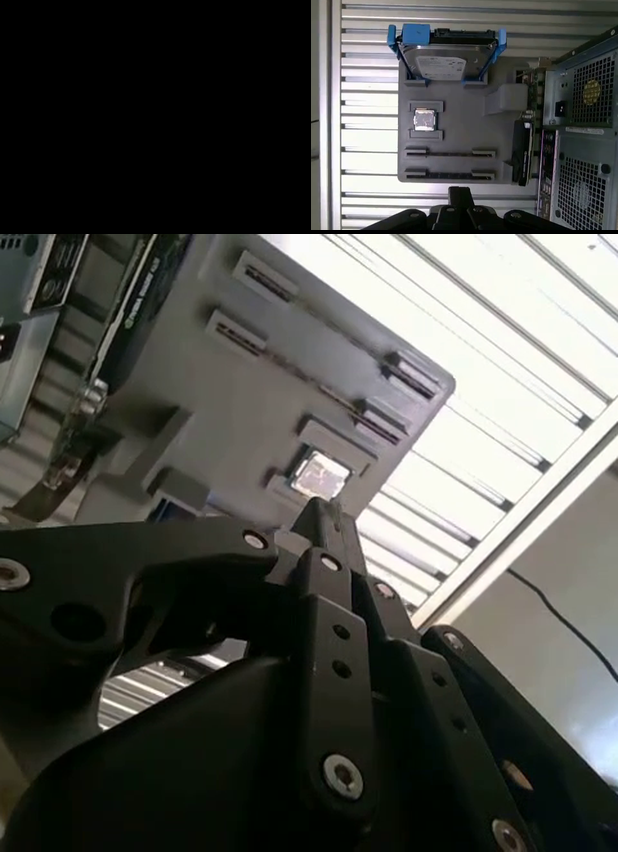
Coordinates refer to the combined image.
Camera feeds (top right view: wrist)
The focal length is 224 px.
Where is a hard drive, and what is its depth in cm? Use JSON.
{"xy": [443, 61], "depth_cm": 26.2}
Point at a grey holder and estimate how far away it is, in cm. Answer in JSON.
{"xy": [460, 127], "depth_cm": 36.7}
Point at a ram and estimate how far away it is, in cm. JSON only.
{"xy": [448, 176], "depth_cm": 36.8}
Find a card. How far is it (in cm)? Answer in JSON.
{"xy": [522, 152], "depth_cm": 30.2}
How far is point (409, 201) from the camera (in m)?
0.382
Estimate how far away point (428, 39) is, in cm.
21.3
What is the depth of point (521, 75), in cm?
32.0
